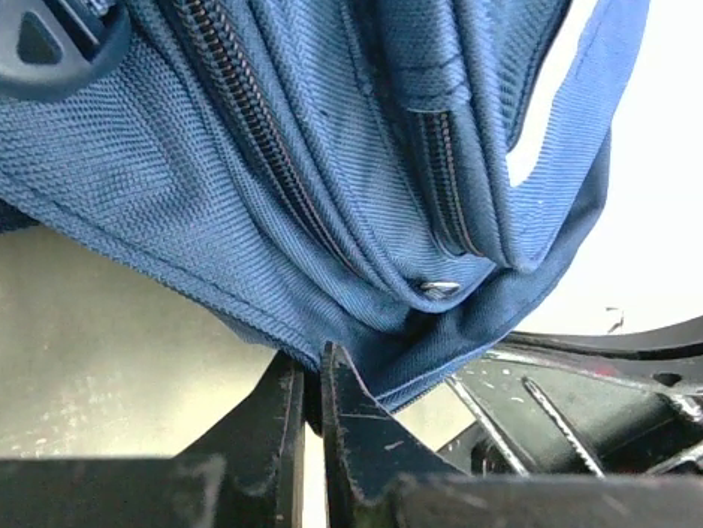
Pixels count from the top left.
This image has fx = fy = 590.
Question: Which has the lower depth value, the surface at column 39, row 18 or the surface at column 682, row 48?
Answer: The surface at column 39, row 18

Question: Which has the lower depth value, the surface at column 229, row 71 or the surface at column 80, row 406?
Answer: The surface at column 229, row 71

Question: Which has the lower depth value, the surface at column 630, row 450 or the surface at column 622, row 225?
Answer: The surface at column 630, row 450

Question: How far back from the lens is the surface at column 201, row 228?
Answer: ~10.8 cm

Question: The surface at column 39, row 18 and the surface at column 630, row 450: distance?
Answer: ~22.9 cm

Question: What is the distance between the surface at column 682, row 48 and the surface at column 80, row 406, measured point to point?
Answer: ~65.6 cm

